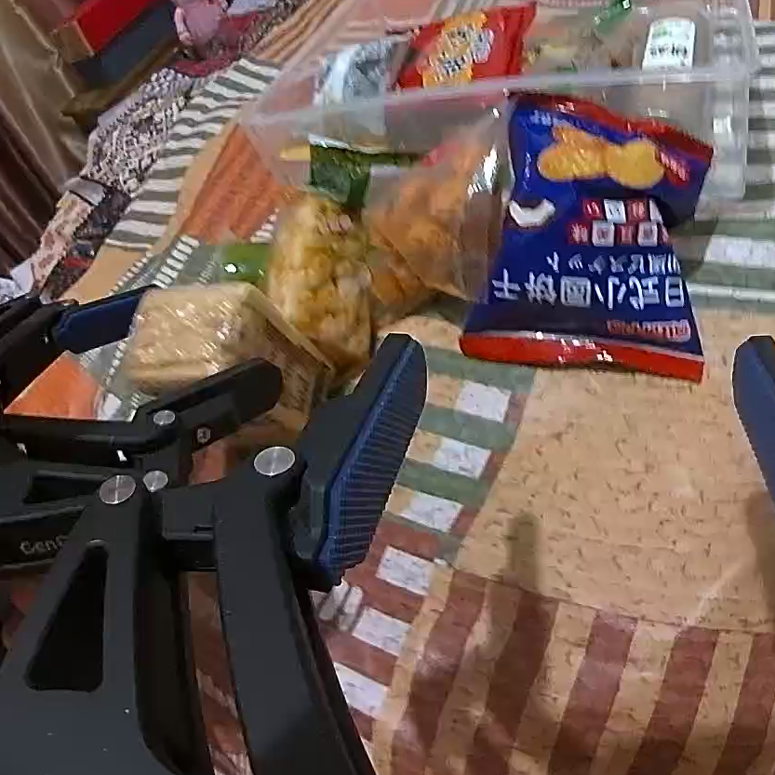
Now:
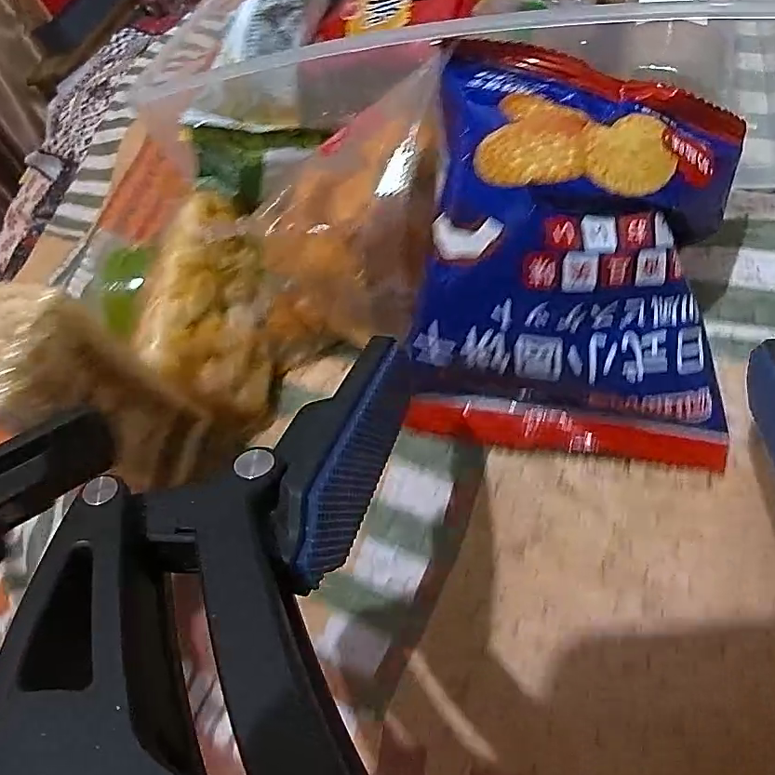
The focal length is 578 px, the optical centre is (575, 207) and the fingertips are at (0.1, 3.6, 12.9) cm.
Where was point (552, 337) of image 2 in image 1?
[584, 277]
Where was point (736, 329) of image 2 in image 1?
[708, 289]
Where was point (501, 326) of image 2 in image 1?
[552, 268]
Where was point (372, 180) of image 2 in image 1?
[464, 183]
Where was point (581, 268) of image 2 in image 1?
[603, 231]
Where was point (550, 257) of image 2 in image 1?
[584, 224]
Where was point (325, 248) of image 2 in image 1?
[425, 231]
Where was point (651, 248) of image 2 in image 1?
[647, 221]
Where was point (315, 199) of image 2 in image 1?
[418, 197]
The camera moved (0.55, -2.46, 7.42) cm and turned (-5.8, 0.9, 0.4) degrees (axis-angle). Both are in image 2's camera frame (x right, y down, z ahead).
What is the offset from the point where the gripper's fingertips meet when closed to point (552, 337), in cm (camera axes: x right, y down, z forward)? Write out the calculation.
Same point in image 1: (584, 277)
Lens distortion: small
Corrected for the turn = (584, 277) rotated by (5.8, -0.9, -0.4) degrees = (575, 218)
Shift in y = 218 - 337 = -119 px
Pixels from centre = 218 - 207 = 11 px
Depth = (focal length * move down - pixels from centre * move ahead) / shift = (578 * (-2.46) - 11 * 7.42) / (-119) = (-1421.88 - 81.62) / (-119) = -1503.5 / (-119) = 12.6 cm
Right of the camera = (x - centre x) * depth / focal length = (552 - 575) * 12.6 / 578 = -0.5 cm
Down from the camera = (y - centre y) * depth / focal length = (337 - 207) * 12.6 / 578 = 2.8 cm
Offset = (right, down, depth) - fingertips = (-0.5, 2.8, 12.6) - (0.1, 3.6, 12.9) = (-0.6, -0.8, -0.3) cm
Between the fingers? yes
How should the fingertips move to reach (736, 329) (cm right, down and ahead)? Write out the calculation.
Same point in image 1: (708, 289)
Lens distortion: small
Corrected for the turn = (708, 289) rotated by (5.8, -0.9, -0.4) degrees = (698, 229)
Shift in y = 229 - 329 = -100 px
Pixels from centre = 229 - 207 = 22 px
Depth = (focal length * move down - pixels from centre * move ahead) / shift = (578 * (-2.46) - 22 * 7.42) / (-100) = (-1421.88 - 163.24) / (-100) = -1585.12 / (-100) = 15.9 cm
Right of the camera ≈ 4.6 cm
Down from the camera ≈ 3.5 cm
Offset = (right, down, depth) - fingertips = (4.6, 3.5, 15.9) - (0.1, 3.6, 12.9) = (4.5, -0.1, 3.0) cm
Between the fingers? no
